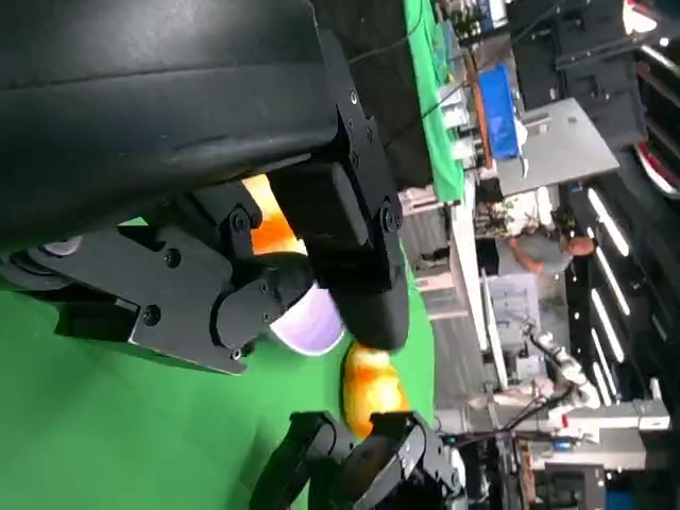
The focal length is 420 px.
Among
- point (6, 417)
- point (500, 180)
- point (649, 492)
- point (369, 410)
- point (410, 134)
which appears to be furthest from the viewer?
point (649, 492)

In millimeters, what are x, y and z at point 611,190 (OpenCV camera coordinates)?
(3416, -854, 5331)

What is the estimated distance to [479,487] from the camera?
2.445 m

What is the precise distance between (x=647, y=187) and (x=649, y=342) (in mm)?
1823

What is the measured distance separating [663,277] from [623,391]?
138.6 centimetres

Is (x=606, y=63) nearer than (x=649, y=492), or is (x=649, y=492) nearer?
(x=606, y=63)

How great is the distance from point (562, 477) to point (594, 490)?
0.178 metres

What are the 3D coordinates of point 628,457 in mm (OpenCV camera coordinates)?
(3014, 2150, 4408)

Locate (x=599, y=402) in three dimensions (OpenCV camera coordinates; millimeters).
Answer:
(1446, 832, 2358)

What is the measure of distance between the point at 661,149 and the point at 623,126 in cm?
348.9

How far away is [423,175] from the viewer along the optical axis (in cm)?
113.1

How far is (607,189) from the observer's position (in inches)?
212.79

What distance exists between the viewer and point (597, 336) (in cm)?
506.4

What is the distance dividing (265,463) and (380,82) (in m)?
0.925

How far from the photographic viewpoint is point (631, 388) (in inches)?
188.02

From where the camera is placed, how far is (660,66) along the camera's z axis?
484.9 centimetres

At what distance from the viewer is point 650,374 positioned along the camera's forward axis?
4.694 meters

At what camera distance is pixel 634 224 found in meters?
4.863

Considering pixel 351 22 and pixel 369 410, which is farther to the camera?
pixel 351 22

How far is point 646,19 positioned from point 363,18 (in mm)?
5557

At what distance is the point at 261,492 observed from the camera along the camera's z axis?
0.230 m

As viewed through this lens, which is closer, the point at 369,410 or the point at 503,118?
the point at 369,410

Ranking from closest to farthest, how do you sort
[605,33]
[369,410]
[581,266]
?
1. [369,410]
2. [605,33]
3. [581,266]
